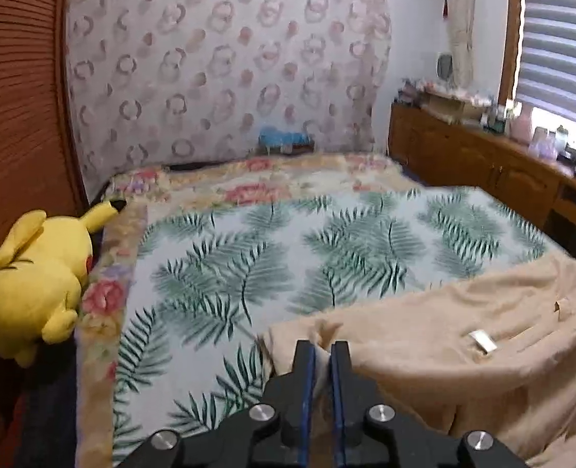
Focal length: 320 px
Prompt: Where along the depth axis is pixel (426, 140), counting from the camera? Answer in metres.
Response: 1.984 metres.

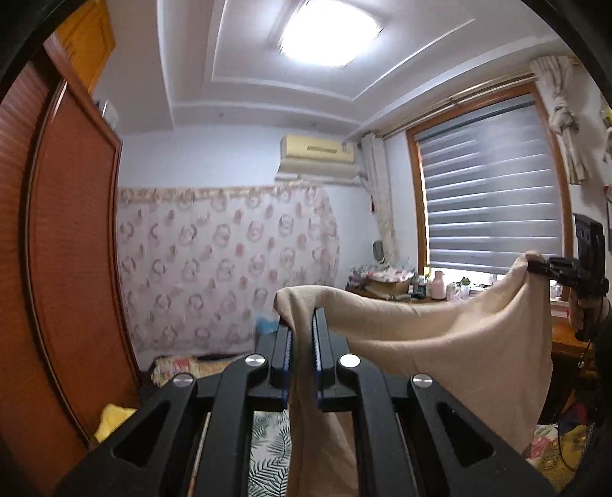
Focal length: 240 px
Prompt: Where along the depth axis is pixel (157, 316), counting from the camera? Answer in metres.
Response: 1.806 metres.

